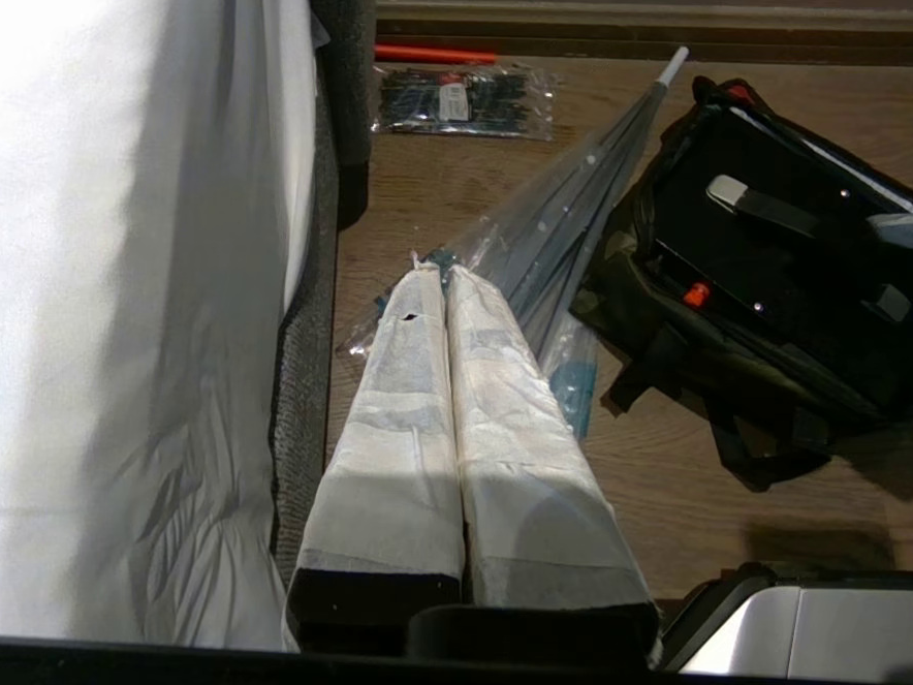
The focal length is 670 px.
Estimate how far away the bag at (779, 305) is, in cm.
65.0
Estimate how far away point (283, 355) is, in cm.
42.1
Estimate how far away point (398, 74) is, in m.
0.863
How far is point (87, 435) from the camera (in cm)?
16.9
